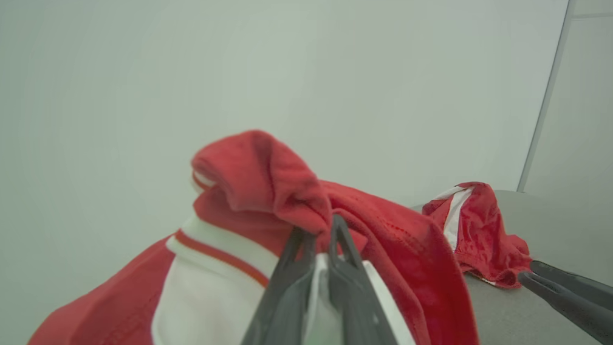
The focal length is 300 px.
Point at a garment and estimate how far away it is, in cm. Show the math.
Location: (493, 252)
Edges: (449, 190), (516, 287)
Apparent span = √((516 - 449)² + (287 - 190)²) = 118 px
Actual span ≈ 19.4 cm
Distance from the camera = focal length × actual span / apparent span = 300 × 19.4 / 118 = 49.3 cm
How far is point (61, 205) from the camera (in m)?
0.43
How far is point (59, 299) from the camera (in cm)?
46.4
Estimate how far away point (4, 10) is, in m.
0.32
